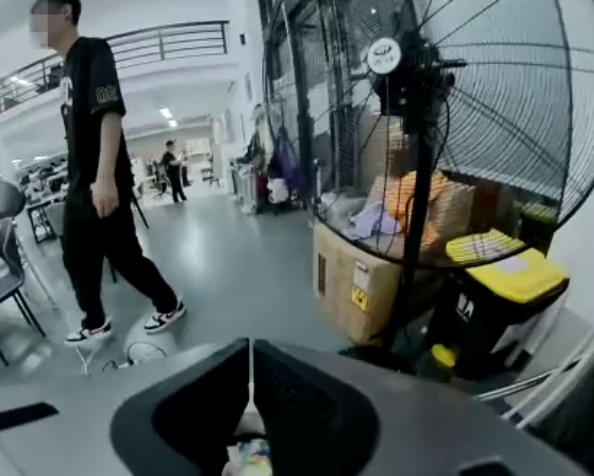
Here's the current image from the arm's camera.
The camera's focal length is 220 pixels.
distance camera the cardboard box at (357, 283)
1: 45.4cm
2: 93.3cm
3: 22.1cm
4: 191.9cm
2
What's the distance to the tall fan at (406, 57) from the camera position?
1: 32.4cm
2: 16.9cm
3: 8.8cm
4: 62.2cm
1
Compute the depth of point (80, 212) in camera coordinates.
1: 63.6cm
2: 117.3cm
1
depth of point (260, 285)
1: 72.8cm
2: 309.2cm
3: 150.1cm
3
Give me the range from the camera to point (357, 89).
1: 172.4cm
2: 106.6cm
1
Need depth of point (116, 311) from the camera.
1: 115.2cm
2: 61.7cm
1
does point (258, 31) sit closer to the lens than point (332, 256) does
1: No
2: Yes
1
Estimate depth: point (235, 227).
1: 255.7cm
2: 143.3cm
1
